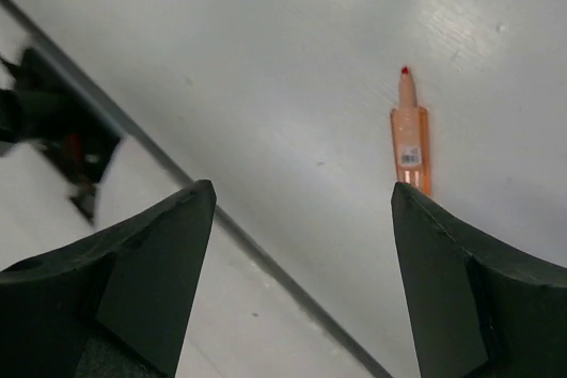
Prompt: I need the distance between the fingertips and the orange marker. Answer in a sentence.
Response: The separation between the fingertips and the orange marker measures 187 millimetres.

